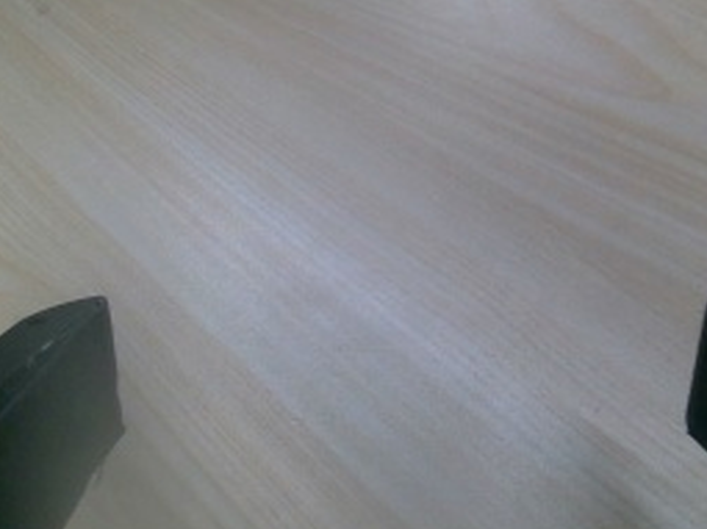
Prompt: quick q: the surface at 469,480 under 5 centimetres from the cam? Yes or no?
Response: no

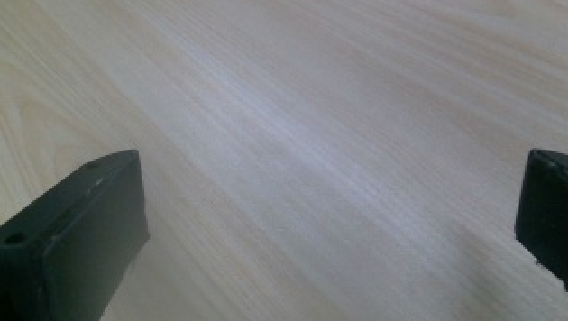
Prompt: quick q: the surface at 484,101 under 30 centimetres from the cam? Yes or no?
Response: yes

